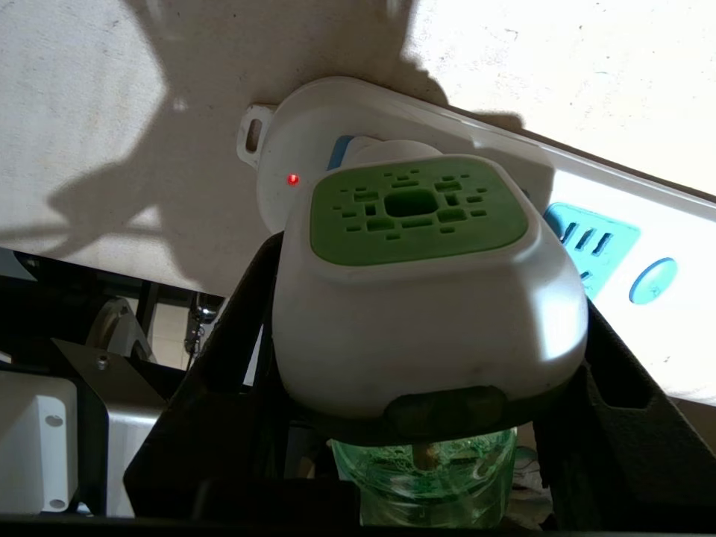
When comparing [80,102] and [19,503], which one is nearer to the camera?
[80,102]

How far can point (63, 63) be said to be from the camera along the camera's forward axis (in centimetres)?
15.9

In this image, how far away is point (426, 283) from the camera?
73 millimetres

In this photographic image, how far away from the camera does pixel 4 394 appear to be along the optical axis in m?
0.359

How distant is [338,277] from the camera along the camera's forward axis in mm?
74

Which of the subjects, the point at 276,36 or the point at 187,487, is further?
the point at 276,36

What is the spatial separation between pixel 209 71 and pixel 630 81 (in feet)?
0.463

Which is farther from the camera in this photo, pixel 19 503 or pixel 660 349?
pixel 19 503

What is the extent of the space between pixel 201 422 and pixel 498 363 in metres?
0.048

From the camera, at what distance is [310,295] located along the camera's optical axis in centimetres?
7.6

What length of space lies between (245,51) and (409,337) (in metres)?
0.121

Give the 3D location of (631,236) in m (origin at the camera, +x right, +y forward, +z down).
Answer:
(0.095, 0.163, -0.011)

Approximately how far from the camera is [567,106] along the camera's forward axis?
164mm

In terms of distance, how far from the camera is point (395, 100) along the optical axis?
0.475ft

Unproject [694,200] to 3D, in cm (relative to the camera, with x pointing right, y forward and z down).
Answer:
(12.7, 17.6, -2.6)

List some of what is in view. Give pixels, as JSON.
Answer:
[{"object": "white power strip", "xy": [680, 328]}]

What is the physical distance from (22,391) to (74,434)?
0.182 ft

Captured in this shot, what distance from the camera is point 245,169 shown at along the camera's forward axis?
0.175 m
